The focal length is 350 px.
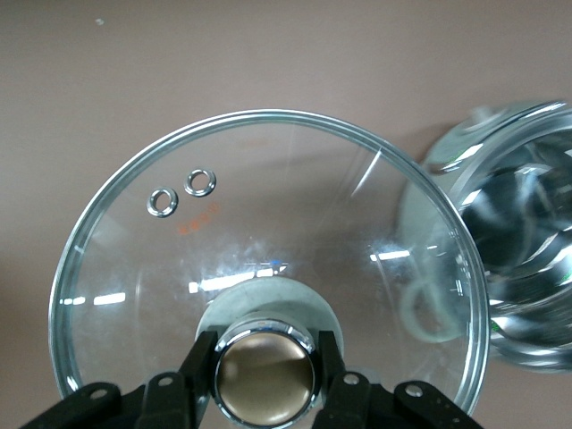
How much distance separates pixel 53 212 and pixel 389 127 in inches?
17.60

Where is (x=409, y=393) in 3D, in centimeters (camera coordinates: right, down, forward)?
(3.7, 5.4, 10.5)

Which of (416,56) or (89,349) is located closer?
(89,349)

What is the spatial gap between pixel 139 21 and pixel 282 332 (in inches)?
16.52

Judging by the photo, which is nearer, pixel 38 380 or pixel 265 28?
pixel 265 28

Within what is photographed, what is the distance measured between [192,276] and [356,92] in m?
0.296

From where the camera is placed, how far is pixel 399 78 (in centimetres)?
39.7

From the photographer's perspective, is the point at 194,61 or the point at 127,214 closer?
the point at 127,214

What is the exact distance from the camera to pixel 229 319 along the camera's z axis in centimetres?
15.9

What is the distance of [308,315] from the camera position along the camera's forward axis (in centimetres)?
16.3

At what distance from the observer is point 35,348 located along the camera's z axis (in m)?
0.506

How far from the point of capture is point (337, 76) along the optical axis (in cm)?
40.0

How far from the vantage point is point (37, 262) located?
1.558ft

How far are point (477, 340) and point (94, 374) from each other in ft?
0.743

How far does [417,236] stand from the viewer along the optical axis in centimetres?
21.5

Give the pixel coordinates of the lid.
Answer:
(268, 223)

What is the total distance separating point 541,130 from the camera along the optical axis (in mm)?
293

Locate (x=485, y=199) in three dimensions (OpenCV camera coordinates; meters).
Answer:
(0.216, -0.020, 0.377)
